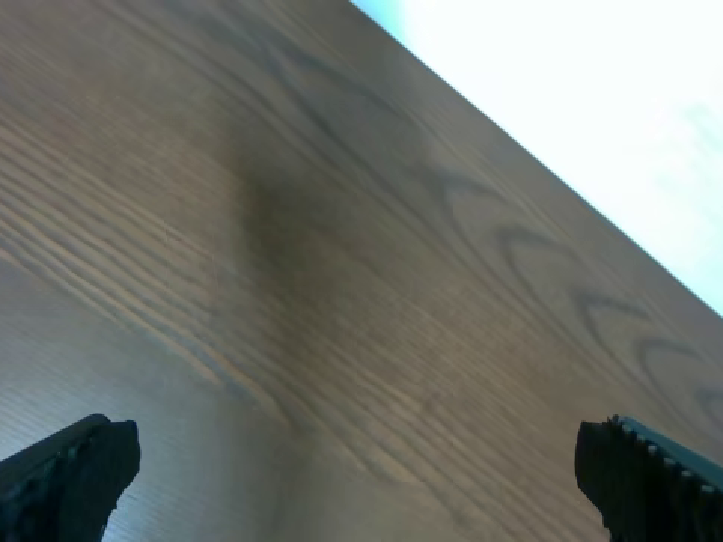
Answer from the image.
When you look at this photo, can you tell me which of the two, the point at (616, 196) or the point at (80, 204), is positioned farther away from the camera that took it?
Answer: the point at (616, 196)
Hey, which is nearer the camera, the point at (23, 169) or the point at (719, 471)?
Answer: the point at (719, 471)
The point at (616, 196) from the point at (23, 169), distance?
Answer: about 20.6 inches
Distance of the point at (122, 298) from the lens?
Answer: about 13.6 inches
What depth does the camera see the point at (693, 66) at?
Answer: about 14.0 inches
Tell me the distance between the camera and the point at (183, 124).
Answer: about 15.0 inches
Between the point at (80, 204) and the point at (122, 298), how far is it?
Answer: about 2.9 inches
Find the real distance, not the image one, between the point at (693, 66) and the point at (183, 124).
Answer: about 15.2 inches
